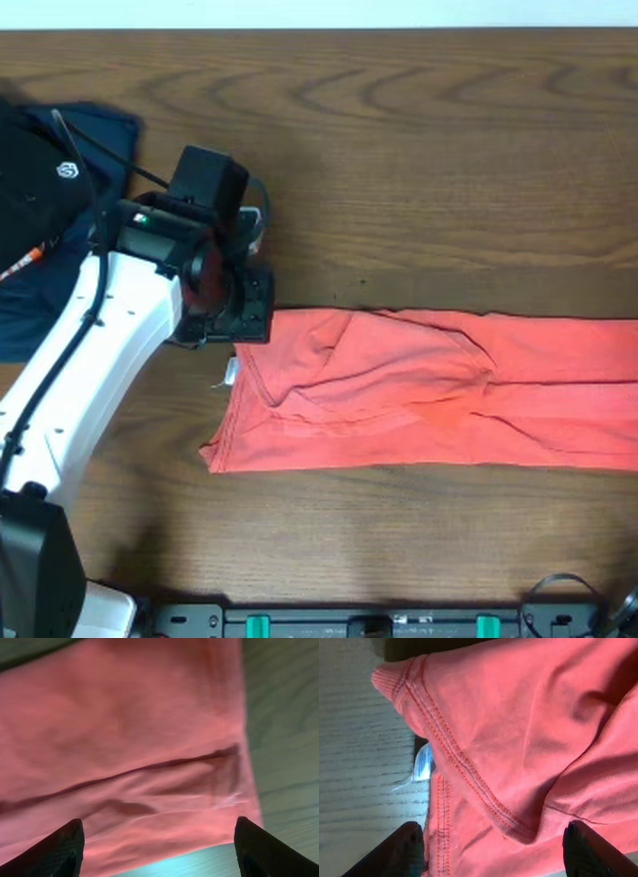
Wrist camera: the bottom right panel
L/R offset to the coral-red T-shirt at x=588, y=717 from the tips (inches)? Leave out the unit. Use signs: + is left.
-2.4
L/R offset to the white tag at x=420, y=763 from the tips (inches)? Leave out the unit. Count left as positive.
+1.8
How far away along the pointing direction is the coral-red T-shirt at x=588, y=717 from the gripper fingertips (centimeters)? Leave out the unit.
11.0
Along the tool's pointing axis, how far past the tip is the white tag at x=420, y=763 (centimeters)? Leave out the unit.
9.9
